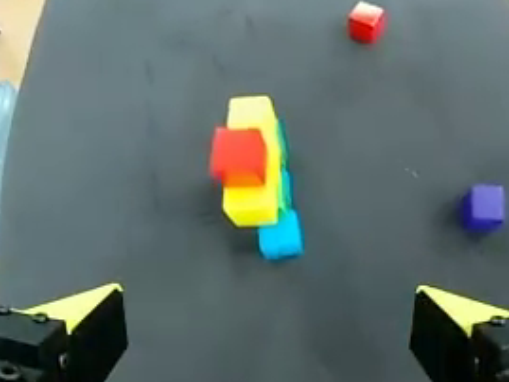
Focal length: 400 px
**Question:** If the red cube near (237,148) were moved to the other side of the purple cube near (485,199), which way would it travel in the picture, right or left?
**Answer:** Right.

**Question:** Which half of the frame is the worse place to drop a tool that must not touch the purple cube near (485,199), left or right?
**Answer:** Right.

